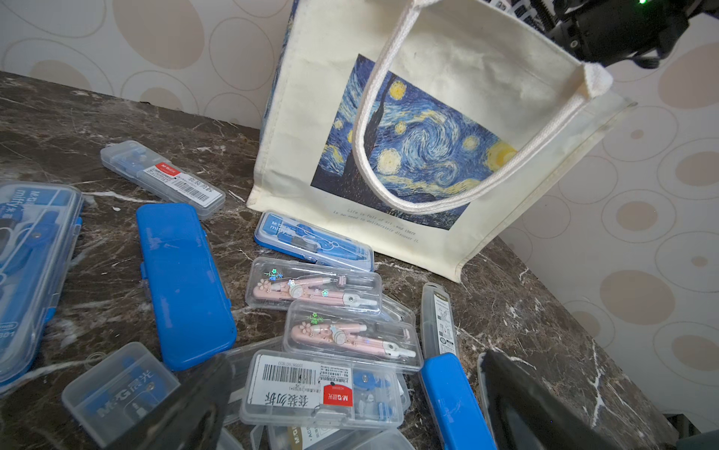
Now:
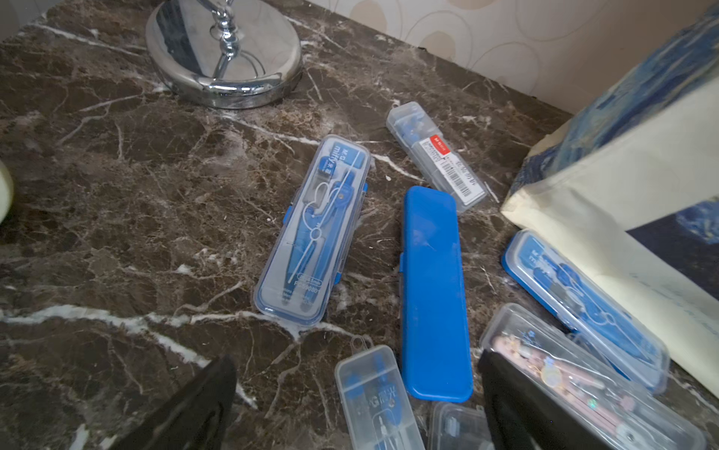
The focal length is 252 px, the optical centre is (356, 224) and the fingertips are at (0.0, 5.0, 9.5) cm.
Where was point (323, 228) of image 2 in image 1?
[11, 272]
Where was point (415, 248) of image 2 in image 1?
[155, 252]
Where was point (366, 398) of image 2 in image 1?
[111, 397]
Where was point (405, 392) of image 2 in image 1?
[164, 369]
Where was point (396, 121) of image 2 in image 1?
[111, 158]
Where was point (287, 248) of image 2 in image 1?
out of view
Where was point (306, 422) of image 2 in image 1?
out of view
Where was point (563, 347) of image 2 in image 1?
[301, 269]
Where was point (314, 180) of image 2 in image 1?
out of view
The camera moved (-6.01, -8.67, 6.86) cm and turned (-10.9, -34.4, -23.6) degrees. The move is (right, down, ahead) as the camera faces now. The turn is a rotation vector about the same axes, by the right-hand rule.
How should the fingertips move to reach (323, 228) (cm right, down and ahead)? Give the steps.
In image 1: (11, 272)
Lens distortion: small
Corrected for the turn = (11, 272) rotated by (10.9, 34.4, 23.6) degrees = (275, 148)
Shift in y = 148 − 228 = -80 px
Pixels from centre = 148 − 224 = -76 px
Depth = (focal length × move down − pixels from centre × move ahead) / shift = (252 × (-8.67) − (-76) × 6.86) / (-80) = (-2184.84 − (-521.36)) / (-80) = -1663.48 / (-80) = 20.8 cm
Right of the camera = (x − centre x) × depth / focal length = (323 − 356) × 20.8 / 252 = -2.7 cm
Down from the camera = (y − centre y) × depth / focal length = (228 − 224) × 20.8 / 252 = 0.3 cm
Offset = (right, down, depth) − fingertips = (-2.7, 0.3, 20.8) − (0.0, 5.0, 9.5) = (-2.7, -4.7, 11.3) cm
Between the fingers? no
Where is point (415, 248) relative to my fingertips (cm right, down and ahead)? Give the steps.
In image 1: (155, 252)
Lens distortion: small
Corrected for the turn = (155, 252) rotated by (10.9, 34.4, 23.6) degrees = (346, 164)
Shift in y = 164 − 248 = -84 px
Pixels from centre = 164 − 224 = -60 px
Depth = (focal length × move down − pixels from centre × move ahead) / shift = (252 × (-8.67) − (-60) × 6.86) / (-84) = (-2184.84 − (-411.6)) / (-84) = -1773.24 / (-84) = 21.1 cm
Right of the camera = (x − centre x) × depth / focal length = (415 − 356) × 21.1 / 252 = 4.9 cm
Down from the camera = (y − centre y) × depth / focal length = (248 − 224) × 21.1 / 252 = 2.0 cm
Offset = (right, down, depth) − fingertips = (4.9, 2.0, 21.1) − (0.0, 5.0, 9.5) = (4.9, -3.0, 11.6) cm
Between the fingers? no
